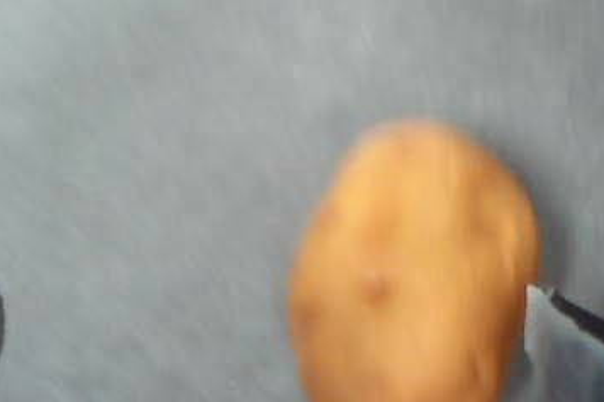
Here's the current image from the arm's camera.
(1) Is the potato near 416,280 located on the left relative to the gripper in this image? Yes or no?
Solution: no
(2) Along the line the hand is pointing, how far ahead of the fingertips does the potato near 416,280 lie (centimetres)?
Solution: ~4.3 centimetres
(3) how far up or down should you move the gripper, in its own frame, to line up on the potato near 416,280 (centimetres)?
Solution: 2.0 centimetres down
